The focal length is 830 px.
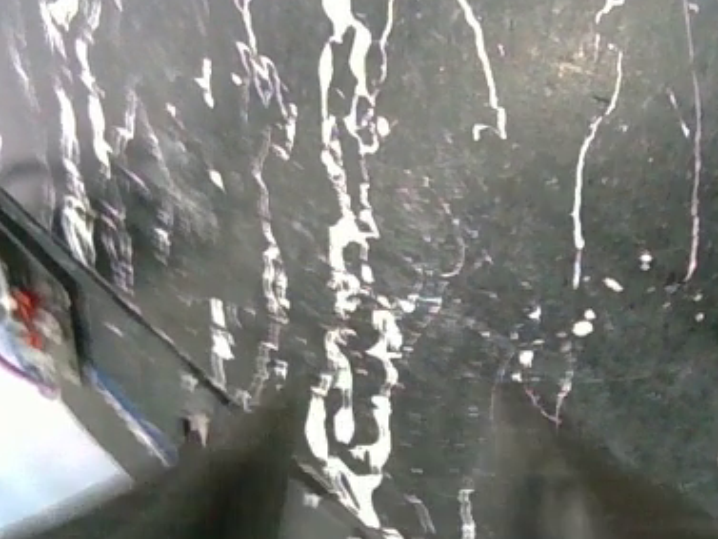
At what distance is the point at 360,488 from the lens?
29.0cm

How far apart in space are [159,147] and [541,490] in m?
0.274

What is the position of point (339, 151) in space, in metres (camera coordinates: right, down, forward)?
(-0.005, -0.034, 0.245)

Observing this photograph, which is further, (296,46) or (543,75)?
(296,46)

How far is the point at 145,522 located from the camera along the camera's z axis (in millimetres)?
82

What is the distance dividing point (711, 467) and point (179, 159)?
22.6cm

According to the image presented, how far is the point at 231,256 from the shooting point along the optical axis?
314 mm

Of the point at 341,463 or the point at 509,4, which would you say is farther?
the point at 341,463

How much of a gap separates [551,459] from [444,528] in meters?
0.168

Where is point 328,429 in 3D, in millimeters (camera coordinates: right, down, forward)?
(-10, 57, 296)

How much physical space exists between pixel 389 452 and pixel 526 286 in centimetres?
9.4

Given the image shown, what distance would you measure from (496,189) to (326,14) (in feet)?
0.240

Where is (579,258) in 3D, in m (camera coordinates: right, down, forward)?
(0.051, -0.003, 0.185)

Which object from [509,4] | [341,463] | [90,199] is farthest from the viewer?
[90,199]

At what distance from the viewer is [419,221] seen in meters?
0.226

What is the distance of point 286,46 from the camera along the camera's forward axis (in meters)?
0.251

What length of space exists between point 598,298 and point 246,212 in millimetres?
148

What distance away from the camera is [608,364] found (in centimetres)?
18.7

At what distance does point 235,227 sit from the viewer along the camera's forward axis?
306 mm

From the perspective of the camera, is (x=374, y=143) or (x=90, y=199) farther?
(x=90, y=199)

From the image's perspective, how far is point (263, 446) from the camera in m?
0.113

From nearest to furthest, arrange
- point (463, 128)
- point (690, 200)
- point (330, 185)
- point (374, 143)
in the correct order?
point (690, 200)
point (463, 128)
point (374, 143)
point (330, 185)

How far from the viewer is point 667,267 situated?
0.168 metres
